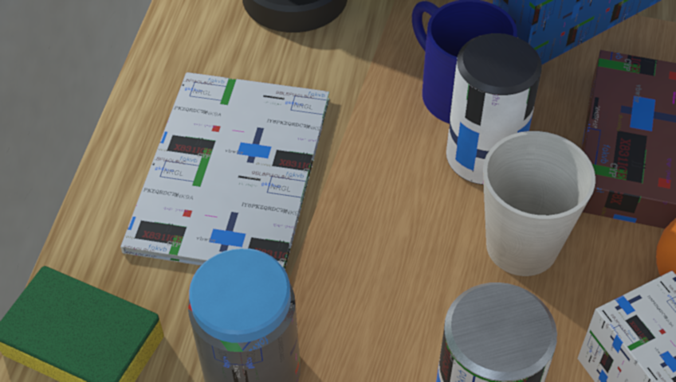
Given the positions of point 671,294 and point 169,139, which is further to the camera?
point 169,139

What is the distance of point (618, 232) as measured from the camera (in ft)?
2.868

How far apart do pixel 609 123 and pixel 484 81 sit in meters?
0.149

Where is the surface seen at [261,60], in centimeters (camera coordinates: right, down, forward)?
(-7.2, -12.3, 99.8)

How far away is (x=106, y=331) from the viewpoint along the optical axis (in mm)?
787

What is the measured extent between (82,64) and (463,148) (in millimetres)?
617

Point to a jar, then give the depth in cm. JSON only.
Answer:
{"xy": [245, 318], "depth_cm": 68.9}

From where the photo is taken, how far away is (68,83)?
1276 millimetres

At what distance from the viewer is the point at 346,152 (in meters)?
0.928

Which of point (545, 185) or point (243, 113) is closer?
point (545, 185)

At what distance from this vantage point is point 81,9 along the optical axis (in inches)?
50.48

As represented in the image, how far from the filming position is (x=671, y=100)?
913mm

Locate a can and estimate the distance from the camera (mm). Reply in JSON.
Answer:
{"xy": [490, 99], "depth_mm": 815}

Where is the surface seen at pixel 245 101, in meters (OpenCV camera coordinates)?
(-0.084, -0.081, 0.953)

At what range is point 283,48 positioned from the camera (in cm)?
100.6

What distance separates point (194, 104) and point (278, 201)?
0.443ft

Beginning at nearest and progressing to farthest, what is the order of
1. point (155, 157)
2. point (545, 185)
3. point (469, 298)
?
point (469, 298) → point (545, 185) → point (155, 157)

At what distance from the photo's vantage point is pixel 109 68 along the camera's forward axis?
1.407 meters

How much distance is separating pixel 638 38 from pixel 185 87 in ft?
1.413
